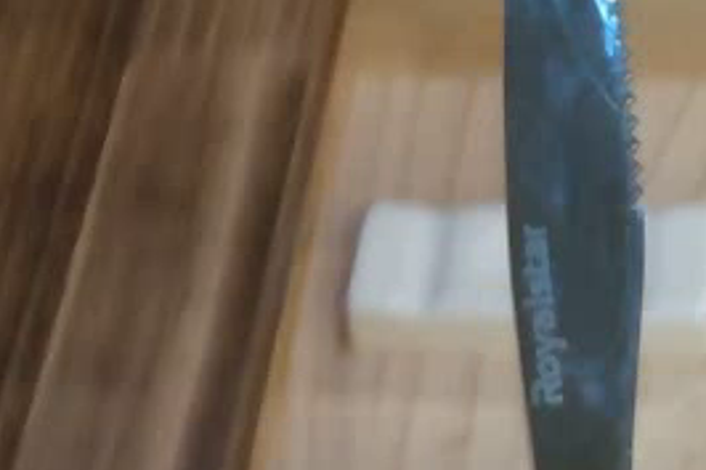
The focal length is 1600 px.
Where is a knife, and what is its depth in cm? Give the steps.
Pixel: (577, 216)
Edge pixels: (510, 273), (640, 266)
Size in pixels = √((640 − 510)² + (273 − 266)²) = 130 px
True size ≈ 1.4 cm
Depth = focal length × true size / size in pixels = 1600 × 1.4 / 130 = 17.2 cm
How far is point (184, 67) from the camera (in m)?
0.399
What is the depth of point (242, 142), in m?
0.385
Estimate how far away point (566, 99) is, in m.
0.172
